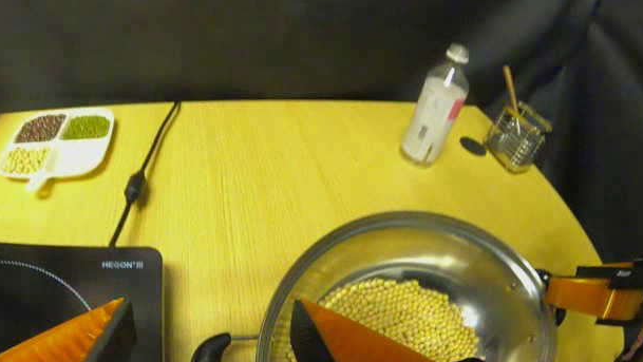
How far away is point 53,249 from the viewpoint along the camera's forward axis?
202 millimetres

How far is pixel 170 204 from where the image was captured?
0.33 m

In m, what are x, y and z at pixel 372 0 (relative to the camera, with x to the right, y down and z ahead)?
(0.096, -0.295, 0.435)

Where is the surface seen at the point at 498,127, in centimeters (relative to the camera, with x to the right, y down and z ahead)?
(32.0, -9.6, 52.9)

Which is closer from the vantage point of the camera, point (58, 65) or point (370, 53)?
point (58, 65)

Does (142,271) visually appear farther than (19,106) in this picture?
No

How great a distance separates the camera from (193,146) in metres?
0.41

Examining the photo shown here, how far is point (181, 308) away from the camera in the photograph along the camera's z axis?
0.25 metres

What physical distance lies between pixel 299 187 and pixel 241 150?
9.7 cm

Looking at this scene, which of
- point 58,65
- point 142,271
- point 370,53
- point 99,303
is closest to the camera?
point 99,303

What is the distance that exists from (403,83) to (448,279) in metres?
0.41

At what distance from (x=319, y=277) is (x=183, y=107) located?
36.9 cm

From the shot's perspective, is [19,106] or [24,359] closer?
[24,359]

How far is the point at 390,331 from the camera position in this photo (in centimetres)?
25.2

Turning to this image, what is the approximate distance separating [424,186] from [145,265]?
0.35m

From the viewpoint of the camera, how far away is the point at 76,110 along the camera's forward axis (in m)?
0.40

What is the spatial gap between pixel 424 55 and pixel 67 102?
0.61 meters

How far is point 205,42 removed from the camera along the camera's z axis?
418 mm

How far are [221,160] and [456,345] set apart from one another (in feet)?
1.15

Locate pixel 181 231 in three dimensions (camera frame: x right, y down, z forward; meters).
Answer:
(-0.136, 0.059, 0.309)

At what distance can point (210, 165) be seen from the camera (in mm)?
391

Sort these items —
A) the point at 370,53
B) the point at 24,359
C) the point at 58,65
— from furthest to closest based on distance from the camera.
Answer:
the point at 370,53, the point at 58,65, the point at 24,359

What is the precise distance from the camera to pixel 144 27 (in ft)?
1.22
